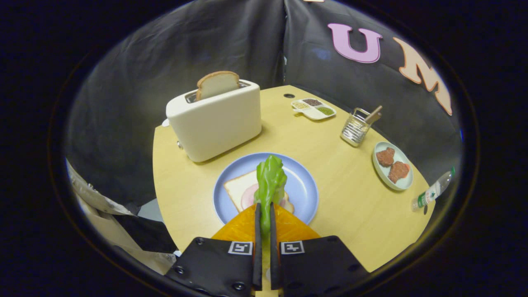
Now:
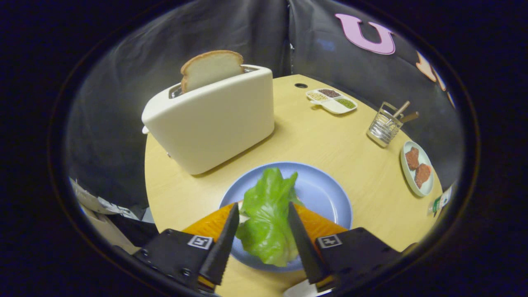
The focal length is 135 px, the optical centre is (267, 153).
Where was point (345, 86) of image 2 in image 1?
[329, 95]
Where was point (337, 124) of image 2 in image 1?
[315, 128]
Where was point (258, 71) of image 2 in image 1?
[250, 87]
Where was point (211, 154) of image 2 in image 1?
[213, 146]
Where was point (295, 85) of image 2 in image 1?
[284, 95]
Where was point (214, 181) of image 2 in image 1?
[213, 167]
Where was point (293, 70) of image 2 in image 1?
[285, 79]
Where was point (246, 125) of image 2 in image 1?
[239, 126]
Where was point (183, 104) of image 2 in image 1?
[198, 108]
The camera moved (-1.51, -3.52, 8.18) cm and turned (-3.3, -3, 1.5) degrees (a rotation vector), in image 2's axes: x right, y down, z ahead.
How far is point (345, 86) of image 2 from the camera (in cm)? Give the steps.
Same point in image 1: (329, 95)
Lens distortion: too large to triangulate
Depth ≈ 50.5 cm
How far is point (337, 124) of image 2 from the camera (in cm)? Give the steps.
Same point in image 1: (315, 128)
Lens distortion: too large to triangulate
Depth ≈ 32.9 cm
